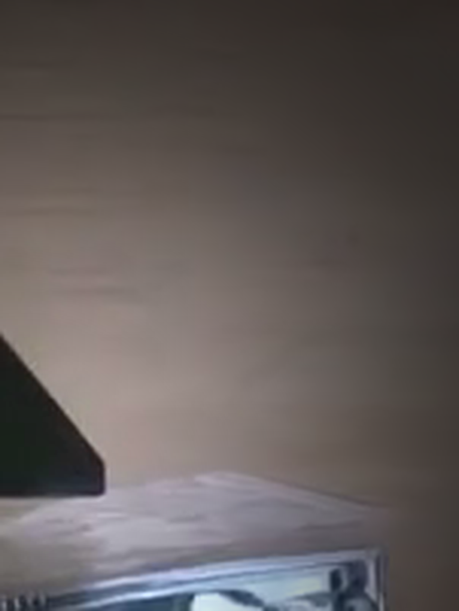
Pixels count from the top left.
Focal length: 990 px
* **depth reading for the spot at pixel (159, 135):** 13.0 cm
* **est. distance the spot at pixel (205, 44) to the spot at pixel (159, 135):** 1.3 cm
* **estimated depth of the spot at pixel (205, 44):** 13.4 cm
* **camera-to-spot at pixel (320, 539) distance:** 12.6 cm
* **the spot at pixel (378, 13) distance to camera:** 14.2 cm
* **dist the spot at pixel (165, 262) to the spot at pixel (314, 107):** 2.9 cm
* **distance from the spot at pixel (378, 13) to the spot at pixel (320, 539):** 7.0 cm
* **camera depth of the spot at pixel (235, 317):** 12.8 cm
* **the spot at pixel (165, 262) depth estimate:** 12.7 cm
